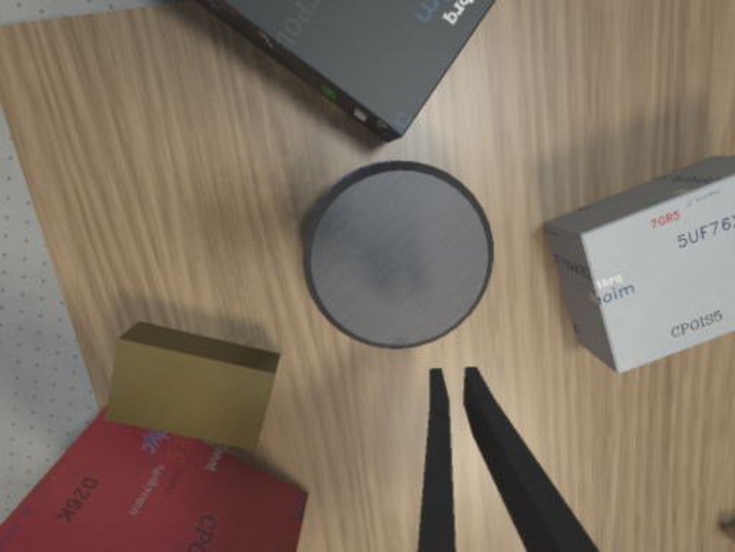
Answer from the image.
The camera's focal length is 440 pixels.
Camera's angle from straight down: 15 degrees
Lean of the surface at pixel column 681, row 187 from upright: 1 degree
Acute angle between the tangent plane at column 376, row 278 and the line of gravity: 90 degrees
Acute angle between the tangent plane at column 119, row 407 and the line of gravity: 90 degrees
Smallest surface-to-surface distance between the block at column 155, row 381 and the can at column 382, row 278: 40 mm
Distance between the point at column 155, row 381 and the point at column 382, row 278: 121 mm
